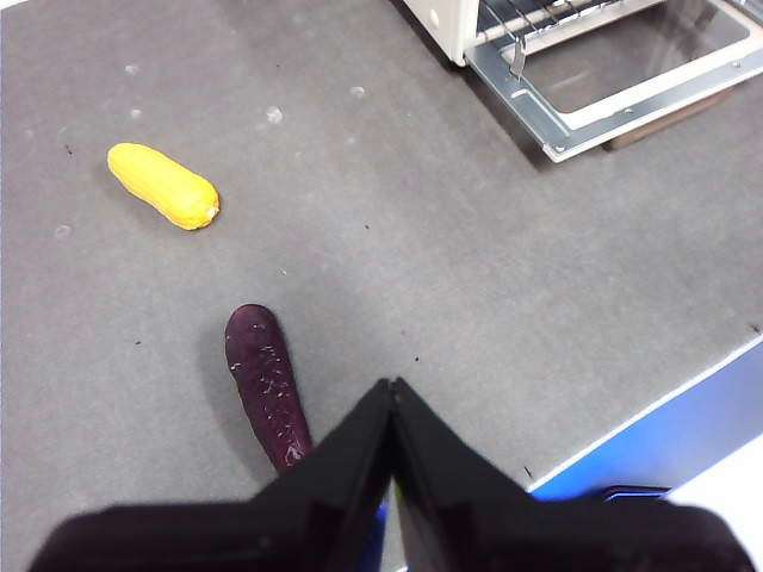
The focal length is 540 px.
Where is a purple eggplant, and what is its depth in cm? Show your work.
Location: (255, 344)
Edge pixels: (241, 395), (293, 378)
Apparent size = √((293 - 241)² + (395 - 378)²) = 55 px
True size ≈ 3.9 cm
Depth = focal length · true size / apparent size = 540 · 3.9 / 55 = 38.3 cm
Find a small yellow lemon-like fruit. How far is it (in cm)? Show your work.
Location: (173, 190)
Edge pixels: (148, 202), (176, 162)
Apparent size = √((176 - 148)² + (202 - 162)²) = 49 px
True size ≈ 4.4 cm
Depth = focal length · true size / apparent size = 540 · 4.4 / 49 = 48.5 cm
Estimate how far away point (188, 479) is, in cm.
40.5
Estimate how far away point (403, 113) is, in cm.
55.6
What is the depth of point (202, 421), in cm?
42.4
